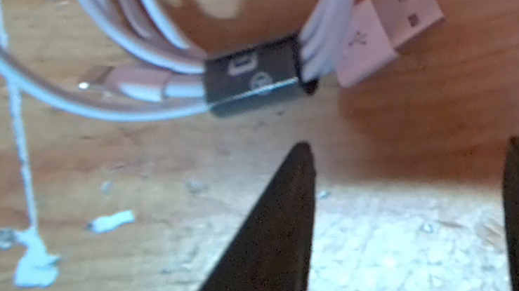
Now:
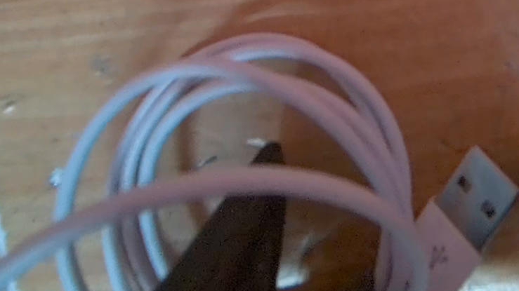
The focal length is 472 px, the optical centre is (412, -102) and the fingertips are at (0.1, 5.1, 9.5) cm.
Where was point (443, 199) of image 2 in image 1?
[378, 1]
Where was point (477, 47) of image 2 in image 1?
out of view
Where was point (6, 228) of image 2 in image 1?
[8, 31]
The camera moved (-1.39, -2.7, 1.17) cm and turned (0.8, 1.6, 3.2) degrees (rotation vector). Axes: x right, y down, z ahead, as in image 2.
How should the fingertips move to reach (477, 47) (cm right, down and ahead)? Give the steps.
Same point in image 1: out of view, so can't triangulate
Estimated depth ~ 9.9 cm
Right of the camera ~ 1.4 cm
Down from the camera ~ 2.9 cm
From the fingertips = (right, down, depth) - fingertips = (1.4, 2.9, 9.9) - (0.1, 5.1, 9.5) = (1.3, -2.2, 0.4) cm
Between the fingers? maybe
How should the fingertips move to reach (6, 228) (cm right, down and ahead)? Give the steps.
Same point in image 1: (8, 31)
Lens distortion: small
Without the rotation = (8, 31) rotated by (-0.8, -1.6, -3.2) degrees = (-9, 65)
Disparity in y = 65 - 228 = -163 px
Pixels from centre = 65 - (-102) = 167 px
Depth = (focal length * move down - pixels from centre * move ahead) / disparity = (472 * (-2.7) - 167 * 1.17) / (-163) = (-1274.4 - 195.39) / (-163) = -1469.79 / (-163) = 9.0 cm
Right of the camera ~ -7.7 cm
Down from the camera ~ 5.9 cm
From the fingertips = (right, down, depth) - fingertips = (-7.7, 5.9, 9.0) - (0.1, 5.1, 9.5) = (-7.8, 0.8, -0.5) cm
Between the fingers? no
